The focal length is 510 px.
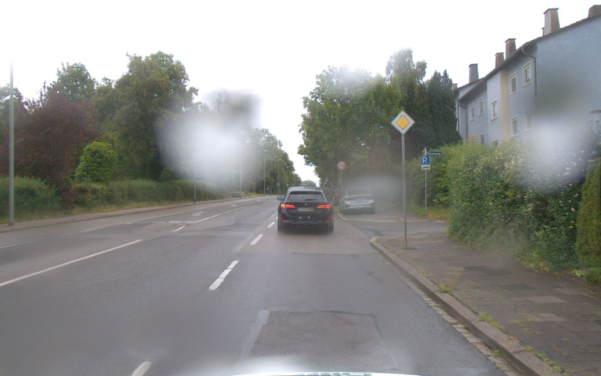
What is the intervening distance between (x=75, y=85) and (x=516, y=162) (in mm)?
75547

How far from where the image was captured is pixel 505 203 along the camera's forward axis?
417 inches

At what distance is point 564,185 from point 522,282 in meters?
1.91

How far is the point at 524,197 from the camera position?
32.2ft

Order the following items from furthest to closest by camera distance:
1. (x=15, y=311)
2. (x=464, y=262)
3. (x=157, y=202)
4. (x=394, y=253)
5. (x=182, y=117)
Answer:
(x=182, y=117) > (x=157, y=202) > (x=394, y=253) > (x=464, y=262) > (x=15, y=311)

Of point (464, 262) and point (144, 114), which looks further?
point (144, 114)

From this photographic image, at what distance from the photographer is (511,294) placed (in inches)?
261

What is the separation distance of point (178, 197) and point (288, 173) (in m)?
39.7

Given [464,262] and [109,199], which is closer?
[464,262]

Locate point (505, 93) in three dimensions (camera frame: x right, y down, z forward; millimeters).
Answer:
(13493, -5880, 34041)

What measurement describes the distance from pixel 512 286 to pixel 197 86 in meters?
50.8

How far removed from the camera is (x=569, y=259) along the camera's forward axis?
8.10m

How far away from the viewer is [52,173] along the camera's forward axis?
2779 centimetres

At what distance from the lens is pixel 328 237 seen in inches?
622

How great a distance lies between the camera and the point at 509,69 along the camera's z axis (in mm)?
33889

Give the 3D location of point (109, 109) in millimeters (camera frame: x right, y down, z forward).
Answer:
(-18517, -6800, 47793)

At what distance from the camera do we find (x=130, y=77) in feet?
158

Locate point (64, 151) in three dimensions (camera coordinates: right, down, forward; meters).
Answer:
(-13.54, -1.78, 28.46)

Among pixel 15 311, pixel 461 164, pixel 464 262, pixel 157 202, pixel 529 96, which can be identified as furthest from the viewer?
pixel 157 202

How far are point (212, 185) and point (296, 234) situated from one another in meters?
54.2

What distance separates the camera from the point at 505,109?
3401cm

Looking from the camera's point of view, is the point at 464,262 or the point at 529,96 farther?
the point at 529,96

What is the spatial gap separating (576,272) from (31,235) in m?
15.3
